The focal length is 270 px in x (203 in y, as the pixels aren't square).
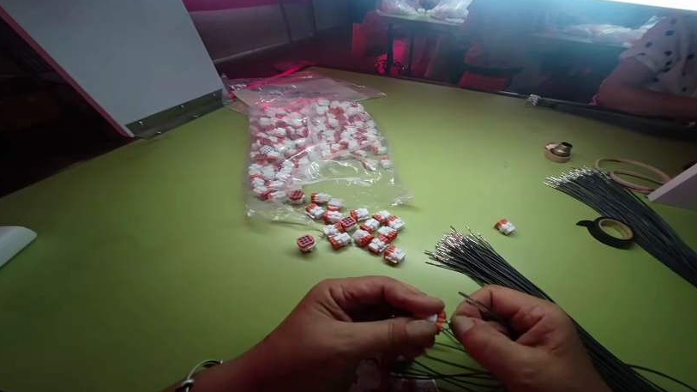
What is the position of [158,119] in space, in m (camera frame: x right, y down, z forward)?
(-0.332, -0.185, 0.567)

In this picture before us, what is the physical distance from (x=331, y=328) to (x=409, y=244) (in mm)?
176

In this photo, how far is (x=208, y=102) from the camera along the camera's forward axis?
632mm

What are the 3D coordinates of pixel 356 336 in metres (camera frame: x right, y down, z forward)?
(0.007, 0.114, 0.175)

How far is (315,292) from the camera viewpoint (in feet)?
0.667

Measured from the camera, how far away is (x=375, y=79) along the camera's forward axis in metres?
0.818

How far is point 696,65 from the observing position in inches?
18.67

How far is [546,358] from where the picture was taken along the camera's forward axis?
0.467 feet

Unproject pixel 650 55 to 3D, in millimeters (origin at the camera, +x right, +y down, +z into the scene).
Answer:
(755, -471, 497)

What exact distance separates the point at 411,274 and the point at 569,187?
12.90 inches

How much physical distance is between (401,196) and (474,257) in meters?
0.137

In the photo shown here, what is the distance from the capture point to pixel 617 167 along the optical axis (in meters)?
0.395

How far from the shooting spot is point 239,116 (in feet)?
1.941

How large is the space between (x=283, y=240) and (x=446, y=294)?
20.1cm

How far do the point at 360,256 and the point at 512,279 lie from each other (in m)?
0.175

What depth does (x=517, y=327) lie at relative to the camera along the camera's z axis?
16.8 centimetres

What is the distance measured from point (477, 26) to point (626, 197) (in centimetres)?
170.4

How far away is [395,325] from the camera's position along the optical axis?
0.594ft
